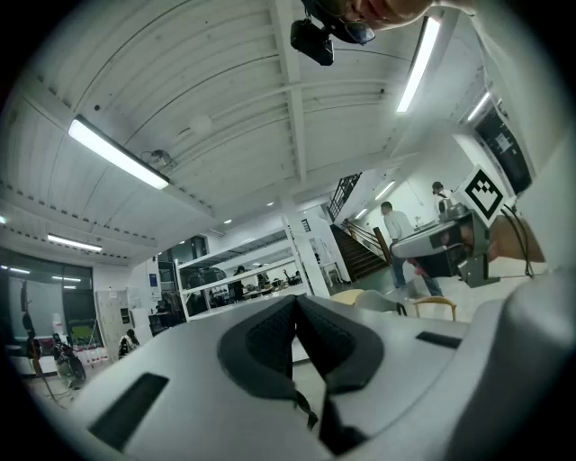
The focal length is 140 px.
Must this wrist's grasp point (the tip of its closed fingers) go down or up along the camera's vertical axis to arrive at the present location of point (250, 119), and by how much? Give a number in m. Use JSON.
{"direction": "up", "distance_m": 1.294}

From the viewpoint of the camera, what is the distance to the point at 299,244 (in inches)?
86.45

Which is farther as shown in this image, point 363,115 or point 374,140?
point 374,140

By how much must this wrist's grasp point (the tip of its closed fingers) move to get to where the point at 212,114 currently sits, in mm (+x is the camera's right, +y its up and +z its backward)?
(-792, 1225, -900)

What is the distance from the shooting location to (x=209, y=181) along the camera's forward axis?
185.2 centimetres

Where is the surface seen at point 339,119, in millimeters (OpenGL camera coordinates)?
(697, 1576, -1539)

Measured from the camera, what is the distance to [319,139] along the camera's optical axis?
1.818m

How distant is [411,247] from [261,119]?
5.844ft

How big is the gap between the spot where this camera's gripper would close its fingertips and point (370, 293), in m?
1.527

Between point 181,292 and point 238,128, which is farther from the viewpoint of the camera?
point 181,292

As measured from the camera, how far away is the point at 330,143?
1970mm

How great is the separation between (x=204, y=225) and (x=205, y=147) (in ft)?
5.866

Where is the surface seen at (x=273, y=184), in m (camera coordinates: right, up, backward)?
(-0.335, 0.899, -2.538)

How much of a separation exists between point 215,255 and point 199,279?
55.7cm

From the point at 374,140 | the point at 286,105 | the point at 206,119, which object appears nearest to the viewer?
the point at 206,119

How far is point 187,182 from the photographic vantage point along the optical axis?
1671 mm

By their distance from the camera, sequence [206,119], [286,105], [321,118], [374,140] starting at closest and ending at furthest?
[206,119] → [286,105] → [321,118] → [374,140]

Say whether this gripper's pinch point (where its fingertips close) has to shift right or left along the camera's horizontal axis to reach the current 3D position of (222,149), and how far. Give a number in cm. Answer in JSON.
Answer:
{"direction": "left", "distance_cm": 85.9}

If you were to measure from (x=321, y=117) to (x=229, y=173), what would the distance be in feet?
5.017

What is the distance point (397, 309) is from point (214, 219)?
313.3 cm

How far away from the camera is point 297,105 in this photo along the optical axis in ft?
3.541

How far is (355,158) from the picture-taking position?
8.165 feet

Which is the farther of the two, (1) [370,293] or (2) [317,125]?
(2) [317,125]

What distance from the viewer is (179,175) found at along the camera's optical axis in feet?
4.889

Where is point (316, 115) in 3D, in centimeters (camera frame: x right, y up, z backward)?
(33.2, 147.5, -141.9)

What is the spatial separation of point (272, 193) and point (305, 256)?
131.3cm

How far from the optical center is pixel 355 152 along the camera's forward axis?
2342 millimetres
